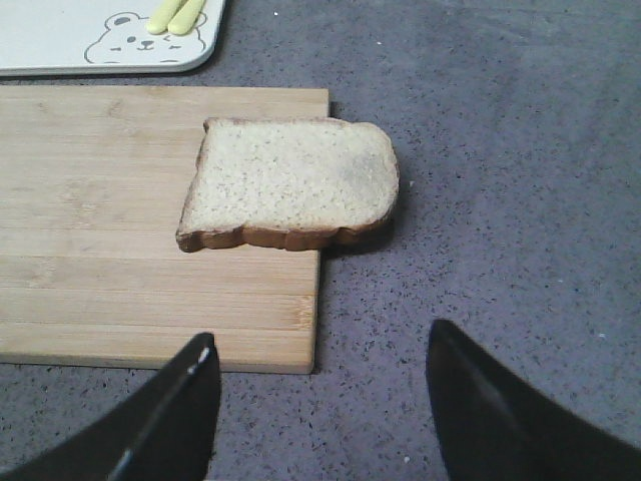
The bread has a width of 136 millimeters.
